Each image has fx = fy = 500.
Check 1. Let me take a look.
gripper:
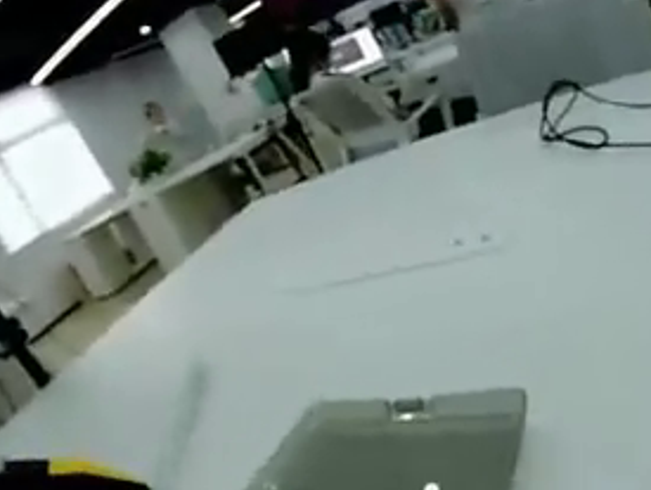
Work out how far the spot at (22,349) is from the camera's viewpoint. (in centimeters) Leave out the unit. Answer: 89.5
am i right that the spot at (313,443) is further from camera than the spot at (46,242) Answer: no
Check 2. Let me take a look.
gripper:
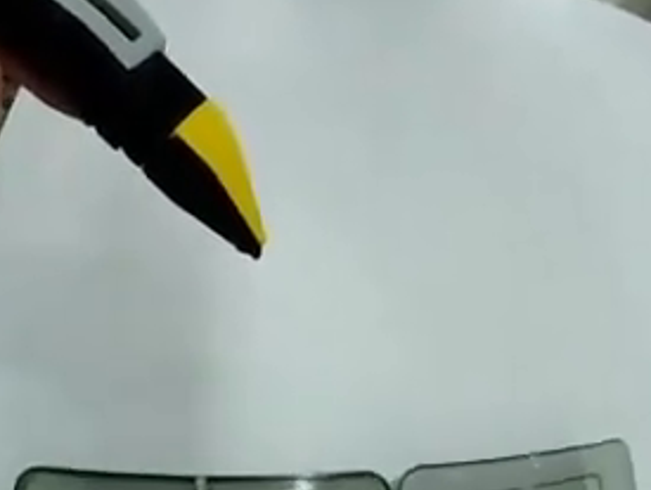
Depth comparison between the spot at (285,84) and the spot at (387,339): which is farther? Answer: spot at (285,84)
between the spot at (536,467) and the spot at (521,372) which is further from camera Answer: spot at (521,372)
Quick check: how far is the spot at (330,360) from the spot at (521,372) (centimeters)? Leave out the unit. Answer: 9.6
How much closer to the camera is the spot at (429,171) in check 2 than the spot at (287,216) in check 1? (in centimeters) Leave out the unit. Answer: 75.0
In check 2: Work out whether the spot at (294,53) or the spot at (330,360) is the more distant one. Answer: spot at (294,53)
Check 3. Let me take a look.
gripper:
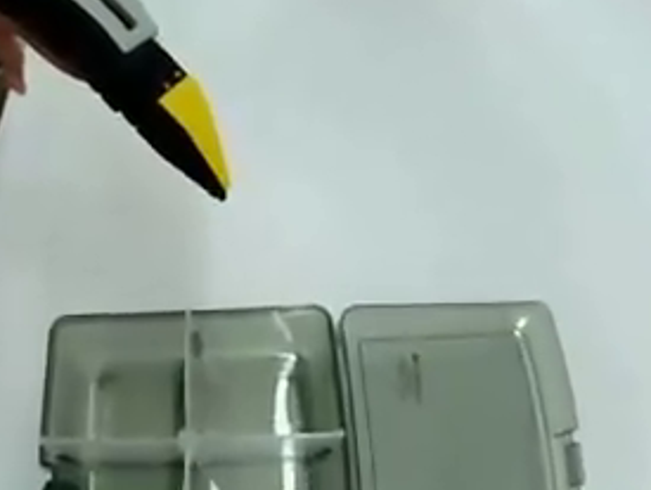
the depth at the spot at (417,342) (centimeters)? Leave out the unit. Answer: 21.9
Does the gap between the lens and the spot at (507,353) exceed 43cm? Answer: no
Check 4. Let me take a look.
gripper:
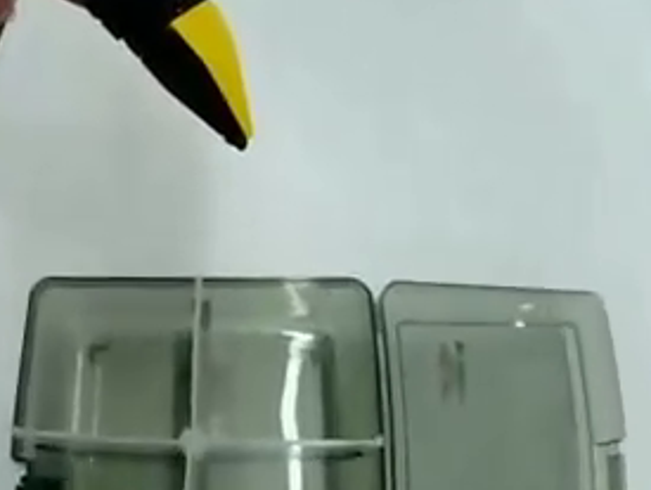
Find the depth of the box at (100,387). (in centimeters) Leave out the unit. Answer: 17.5
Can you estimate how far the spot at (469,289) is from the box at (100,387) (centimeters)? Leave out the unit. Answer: 14.8
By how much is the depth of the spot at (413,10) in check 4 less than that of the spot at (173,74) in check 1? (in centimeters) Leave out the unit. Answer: 573.1
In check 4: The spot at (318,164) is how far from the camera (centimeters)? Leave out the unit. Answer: 24.5
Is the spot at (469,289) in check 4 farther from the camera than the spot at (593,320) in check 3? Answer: no
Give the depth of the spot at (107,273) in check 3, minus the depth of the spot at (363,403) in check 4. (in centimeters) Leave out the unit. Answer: 7.4
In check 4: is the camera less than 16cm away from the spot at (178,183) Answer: no
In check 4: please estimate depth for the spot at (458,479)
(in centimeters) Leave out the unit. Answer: 16.1
